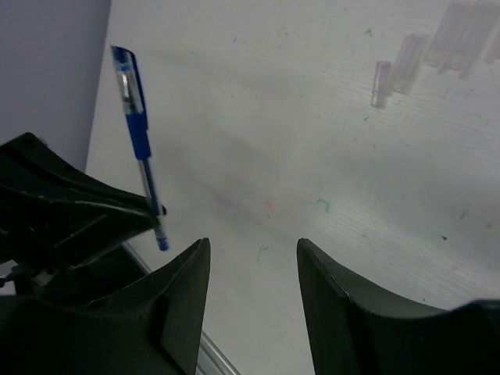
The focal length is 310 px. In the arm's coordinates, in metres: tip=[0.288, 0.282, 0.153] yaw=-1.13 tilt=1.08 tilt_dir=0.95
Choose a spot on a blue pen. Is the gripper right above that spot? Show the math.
Blue pen: pixel (123, 58)
Spot straight below the gripper: (369, 214)
Error right in the picture: about -0.053 m
Error up in the picture: about 0.086 m
Picture right, in the arm's axes = (cos(yaw), sin(yaw)) = (cos(-1.13), sin(-1.13)) = (0.427, -0.904)
Picture up, in the arm's axes = (-sin(yaw), cos(yaw)) = (0.904, 0.427)
Move = error right * picture right + error up * picture up = -0.053 * (0.427, -0.904) + 0.086 * (0.904, 0.427) = (0.055, 0.085) m
New position = tip + move = (0.288, 0.282) + (0.055, 0.085) = (0.343, 0.367) m
Length of the move = sqrt(0.055^2 + 0.085^2) = 0.101 m
Lined up (within 0.02 m)? 0.101 >= 0.02, so no
